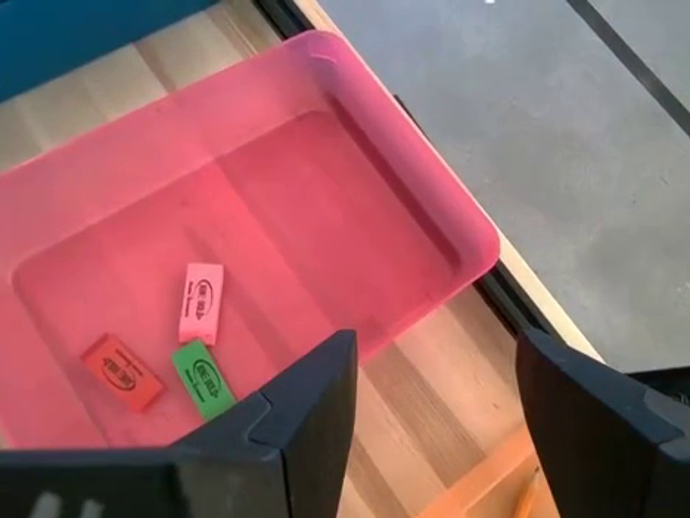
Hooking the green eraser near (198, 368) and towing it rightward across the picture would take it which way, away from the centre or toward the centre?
toward the centre
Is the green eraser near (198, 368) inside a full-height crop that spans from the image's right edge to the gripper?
no
